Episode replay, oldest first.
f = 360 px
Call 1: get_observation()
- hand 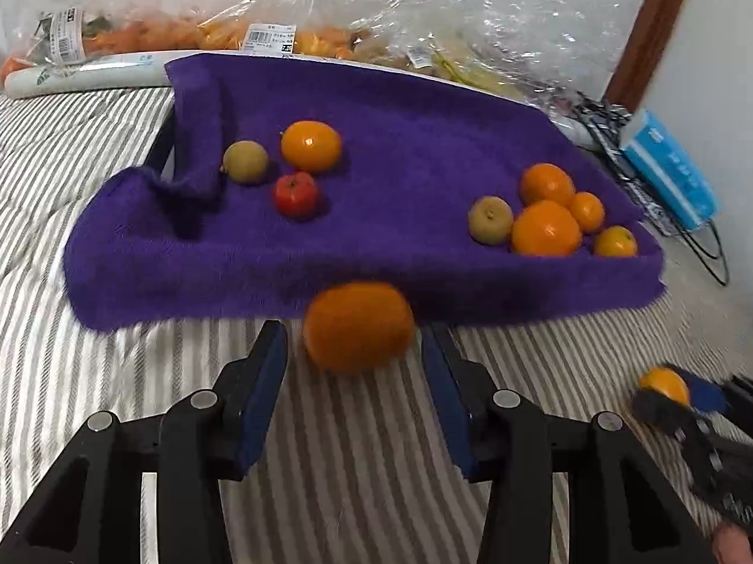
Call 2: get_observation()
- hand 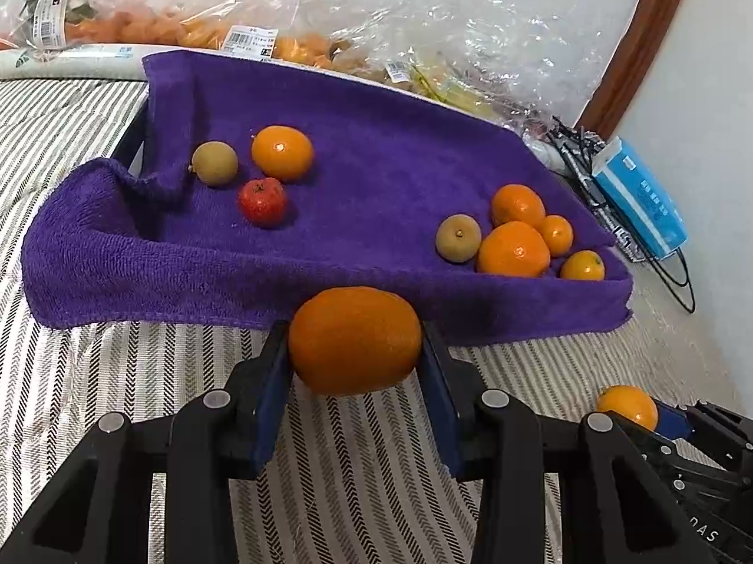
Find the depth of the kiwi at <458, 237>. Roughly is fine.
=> approximately 20 cm
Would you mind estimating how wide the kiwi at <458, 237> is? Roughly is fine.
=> approximately 3 cm
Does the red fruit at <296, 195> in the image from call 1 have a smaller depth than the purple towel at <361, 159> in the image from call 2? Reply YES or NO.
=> YES
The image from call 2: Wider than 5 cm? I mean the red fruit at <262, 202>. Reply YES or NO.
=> NO
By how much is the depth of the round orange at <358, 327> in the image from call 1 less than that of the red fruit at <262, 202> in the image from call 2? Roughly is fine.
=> 5 cm
